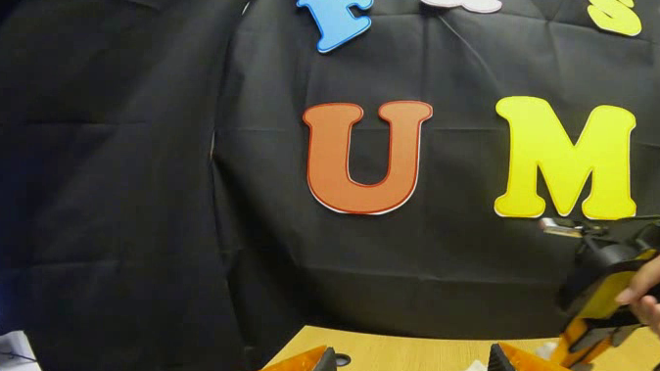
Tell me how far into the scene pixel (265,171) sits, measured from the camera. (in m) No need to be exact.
0.77 m
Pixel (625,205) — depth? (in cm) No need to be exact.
45 cm
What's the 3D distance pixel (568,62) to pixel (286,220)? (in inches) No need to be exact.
32 in
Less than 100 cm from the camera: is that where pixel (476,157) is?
yes
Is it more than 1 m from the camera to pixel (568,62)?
no
